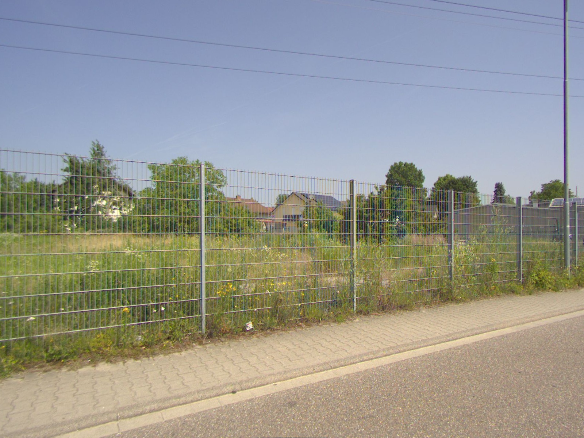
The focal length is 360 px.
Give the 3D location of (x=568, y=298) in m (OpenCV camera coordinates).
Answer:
(5.57, 1.53, 7.25)

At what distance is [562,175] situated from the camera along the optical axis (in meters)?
9.19

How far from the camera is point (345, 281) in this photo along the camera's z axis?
18.2 ft

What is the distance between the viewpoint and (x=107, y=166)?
42.0 metres

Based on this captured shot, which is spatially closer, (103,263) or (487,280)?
(103,263)

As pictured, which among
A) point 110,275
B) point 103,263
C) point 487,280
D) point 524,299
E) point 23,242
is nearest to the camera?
point 110,275

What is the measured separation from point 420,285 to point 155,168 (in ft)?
87.5

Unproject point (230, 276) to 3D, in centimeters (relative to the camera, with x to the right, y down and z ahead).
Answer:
(-90, 81, 530)

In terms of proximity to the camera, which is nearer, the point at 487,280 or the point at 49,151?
the point at 49,151

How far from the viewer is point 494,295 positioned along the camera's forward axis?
7333 millimetres

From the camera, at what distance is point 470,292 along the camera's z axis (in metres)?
7.17

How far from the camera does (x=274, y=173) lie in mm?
5110

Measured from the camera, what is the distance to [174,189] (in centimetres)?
2734

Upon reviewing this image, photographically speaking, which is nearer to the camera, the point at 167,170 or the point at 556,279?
the point at 556,279

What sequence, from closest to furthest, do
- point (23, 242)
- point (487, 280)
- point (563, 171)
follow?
point (487, 280) → point (563, 171) → point (23, 242)

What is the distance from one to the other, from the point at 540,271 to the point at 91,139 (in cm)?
4498

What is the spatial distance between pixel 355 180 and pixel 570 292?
5.88 metres

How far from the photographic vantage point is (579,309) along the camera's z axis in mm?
6414

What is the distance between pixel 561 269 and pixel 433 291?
4824mm

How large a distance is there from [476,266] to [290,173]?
5.60 metres

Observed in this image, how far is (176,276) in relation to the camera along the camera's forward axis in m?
4.94

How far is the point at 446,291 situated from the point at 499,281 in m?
1.93

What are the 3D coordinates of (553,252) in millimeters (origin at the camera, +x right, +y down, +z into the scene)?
(7154, 868, 9852)
